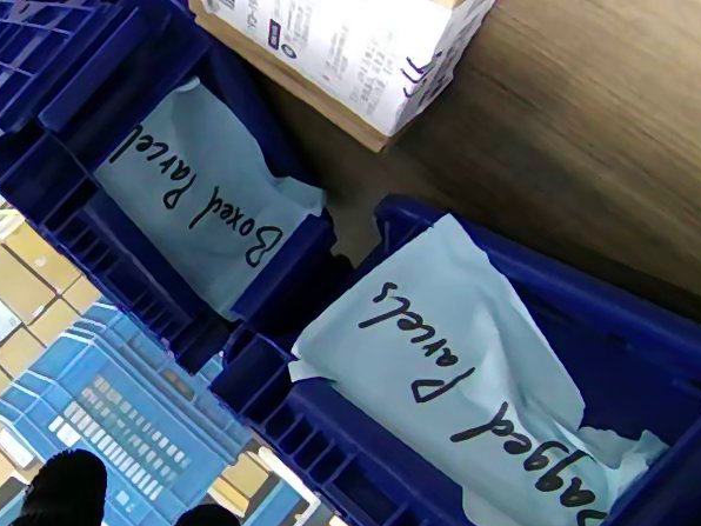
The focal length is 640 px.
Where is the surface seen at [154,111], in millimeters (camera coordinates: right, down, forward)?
(-102, -81, 332)

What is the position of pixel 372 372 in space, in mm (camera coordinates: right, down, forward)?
(8, 49, 297)

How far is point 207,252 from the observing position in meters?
0.383

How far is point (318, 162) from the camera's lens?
0.397m

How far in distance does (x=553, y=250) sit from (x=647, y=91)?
10.4 cm

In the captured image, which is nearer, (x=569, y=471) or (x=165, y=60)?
(x=569, y=471)

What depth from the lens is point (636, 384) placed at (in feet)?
0.901

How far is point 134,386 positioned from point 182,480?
92 millimetres

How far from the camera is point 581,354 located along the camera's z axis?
28.8 cm

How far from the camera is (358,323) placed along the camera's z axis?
0.307 m

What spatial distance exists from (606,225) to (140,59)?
8.43 inches

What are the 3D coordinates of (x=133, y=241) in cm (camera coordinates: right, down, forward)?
(-11.5, -1.3, 33.3)

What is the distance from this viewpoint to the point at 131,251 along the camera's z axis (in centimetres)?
33.4

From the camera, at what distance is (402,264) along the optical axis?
0.313 meters

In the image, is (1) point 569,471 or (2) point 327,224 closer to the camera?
(1) point 569,471

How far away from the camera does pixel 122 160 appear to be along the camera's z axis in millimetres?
331

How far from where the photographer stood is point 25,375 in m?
0.517

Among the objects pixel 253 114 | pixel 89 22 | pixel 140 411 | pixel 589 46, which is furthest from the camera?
pixel 140 411

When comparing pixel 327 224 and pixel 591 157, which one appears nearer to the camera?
pixel 591 157

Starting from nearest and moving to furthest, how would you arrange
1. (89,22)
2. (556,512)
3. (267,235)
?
1. (556,512)
2. (89,22)
3. (267,235)

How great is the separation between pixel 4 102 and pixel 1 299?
0.308m

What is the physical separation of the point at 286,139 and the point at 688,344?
0.709 feet

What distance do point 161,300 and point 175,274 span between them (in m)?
0.017
